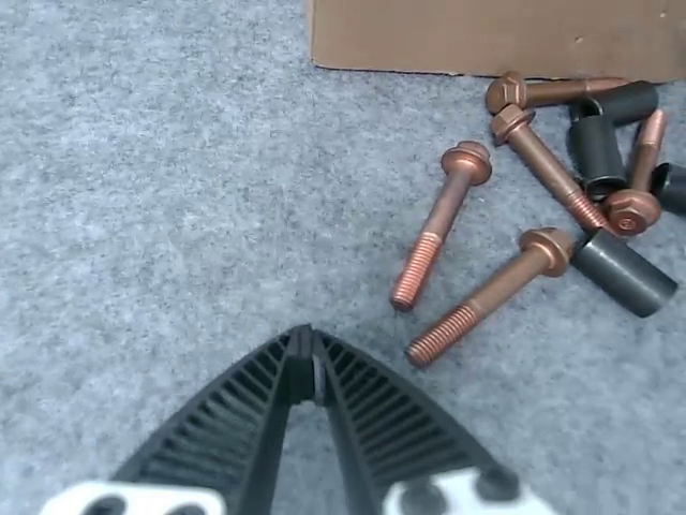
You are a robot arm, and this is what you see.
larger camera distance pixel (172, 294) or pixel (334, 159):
pixel (334, 159)
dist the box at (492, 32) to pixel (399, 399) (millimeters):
179
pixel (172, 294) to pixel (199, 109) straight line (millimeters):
85
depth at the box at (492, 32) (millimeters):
213
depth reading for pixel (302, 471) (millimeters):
150
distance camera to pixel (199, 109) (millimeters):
208
